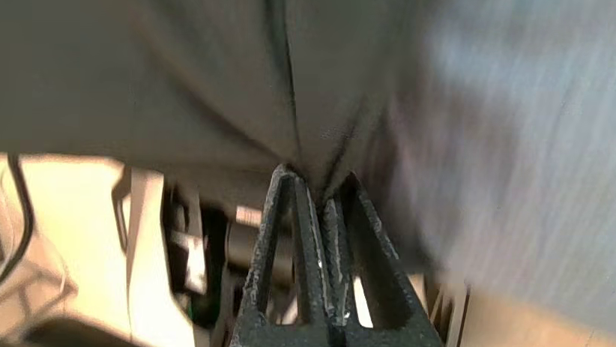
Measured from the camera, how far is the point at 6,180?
153.4 centimetres

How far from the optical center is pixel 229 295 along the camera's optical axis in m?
0.792

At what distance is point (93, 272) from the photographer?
1484 mm

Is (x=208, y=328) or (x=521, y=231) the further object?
(x=208, y=328)

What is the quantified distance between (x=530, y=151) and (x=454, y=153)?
0.023 m

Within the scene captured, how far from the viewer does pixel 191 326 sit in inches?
34.27

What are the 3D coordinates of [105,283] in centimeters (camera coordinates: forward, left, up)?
(147.5, 64.0, -34.7)

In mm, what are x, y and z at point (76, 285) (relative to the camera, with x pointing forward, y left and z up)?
(1550, 771, -372)

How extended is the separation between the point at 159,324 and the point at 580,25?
0.914m

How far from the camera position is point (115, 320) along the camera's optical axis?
151.3 cm

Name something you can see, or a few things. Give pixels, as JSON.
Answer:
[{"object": "garment", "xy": [91, 34]}]

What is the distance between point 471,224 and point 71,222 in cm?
151.6

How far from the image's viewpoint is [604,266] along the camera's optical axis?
0.567ft

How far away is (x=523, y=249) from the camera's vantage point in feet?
0.569

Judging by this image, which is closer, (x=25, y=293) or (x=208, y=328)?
(x=208, y=328)

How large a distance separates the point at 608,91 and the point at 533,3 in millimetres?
36

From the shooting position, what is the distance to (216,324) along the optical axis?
828 mm

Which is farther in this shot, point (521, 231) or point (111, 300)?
point (111, 300)
